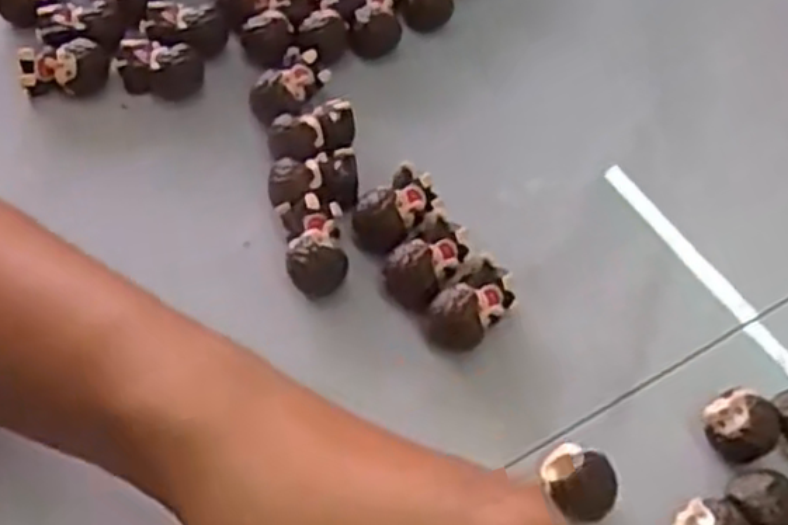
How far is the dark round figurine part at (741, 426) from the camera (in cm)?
34.3
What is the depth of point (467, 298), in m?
0.361
